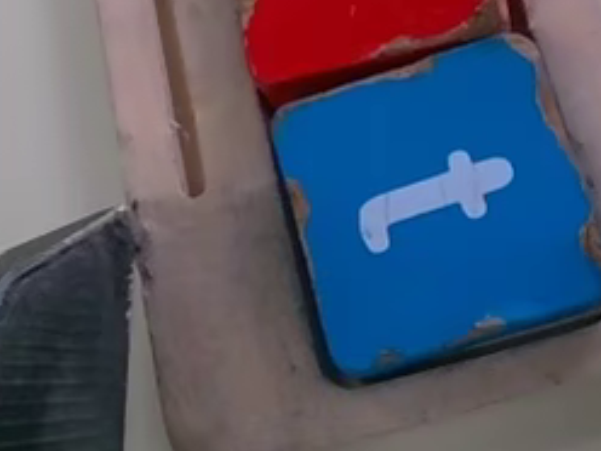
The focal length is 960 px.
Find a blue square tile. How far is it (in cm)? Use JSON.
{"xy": [437, 187], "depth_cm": 10.2}
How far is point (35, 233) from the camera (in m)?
0.112
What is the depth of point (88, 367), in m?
0.086
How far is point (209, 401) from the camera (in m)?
0.102
